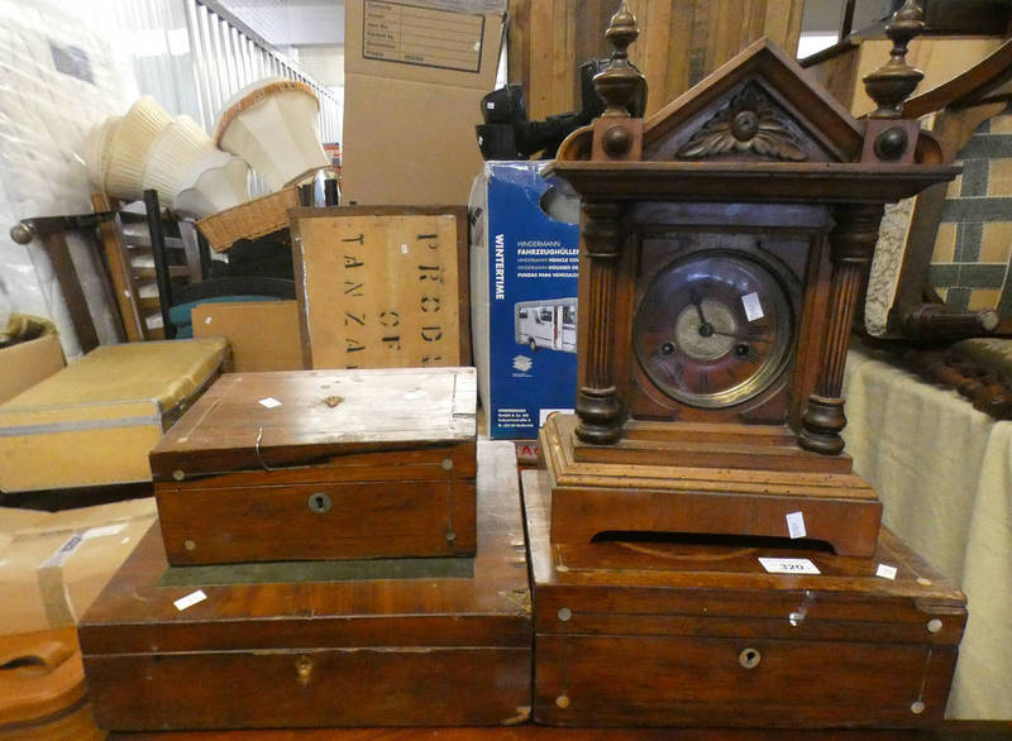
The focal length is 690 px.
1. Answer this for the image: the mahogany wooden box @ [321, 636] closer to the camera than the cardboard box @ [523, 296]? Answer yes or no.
Yes.
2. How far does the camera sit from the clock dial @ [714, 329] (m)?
0.652m.
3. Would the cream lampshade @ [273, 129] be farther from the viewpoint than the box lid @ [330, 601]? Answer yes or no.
Yes.
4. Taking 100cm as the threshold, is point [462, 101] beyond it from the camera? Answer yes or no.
Yes.
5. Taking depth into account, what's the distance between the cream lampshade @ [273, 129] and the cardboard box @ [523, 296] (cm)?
101.9cm.
